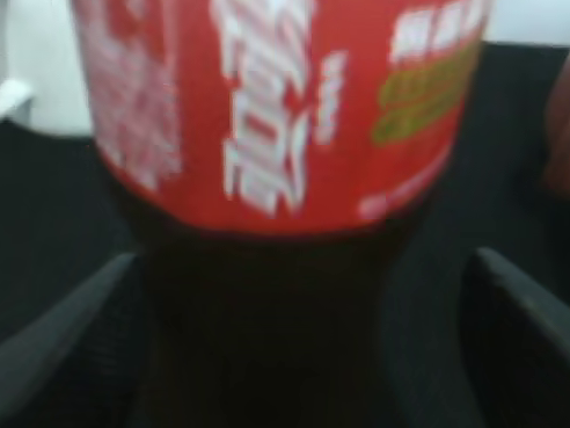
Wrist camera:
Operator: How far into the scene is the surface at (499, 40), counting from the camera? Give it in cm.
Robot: roughly 34.3 centimeters
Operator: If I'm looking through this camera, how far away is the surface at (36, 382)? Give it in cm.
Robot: roughly 7.9 centimeters
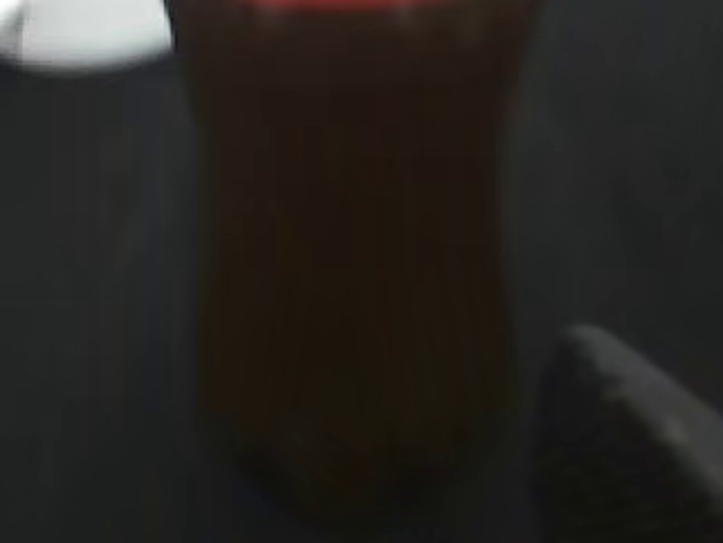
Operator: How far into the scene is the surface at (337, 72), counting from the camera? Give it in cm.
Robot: roughly 14.7 centimeters
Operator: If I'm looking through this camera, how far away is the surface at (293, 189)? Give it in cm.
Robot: roughly 16.2 centimeters
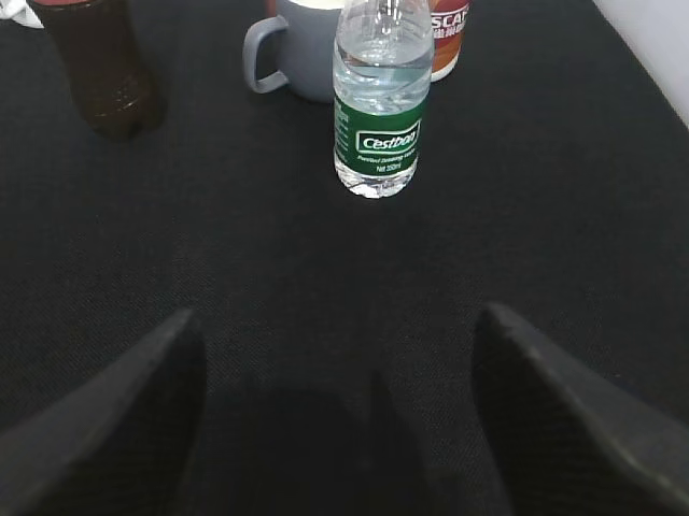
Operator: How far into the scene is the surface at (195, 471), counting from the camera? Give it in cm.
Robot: roughly 26.1 centimeters
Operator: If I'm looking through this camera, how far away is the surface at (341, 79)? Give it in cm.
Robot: roughly 30.8 centimeters
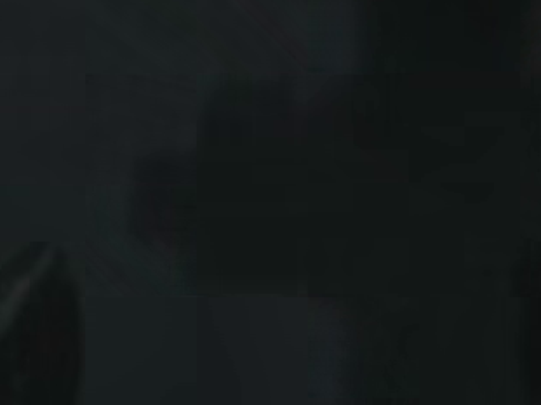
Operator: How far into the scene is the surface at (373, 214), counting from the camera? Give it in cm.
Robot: roughly 23.0 centimeters
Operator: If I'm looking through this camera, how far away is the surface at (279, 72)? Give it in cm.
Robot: roughly 23.3 centimeters
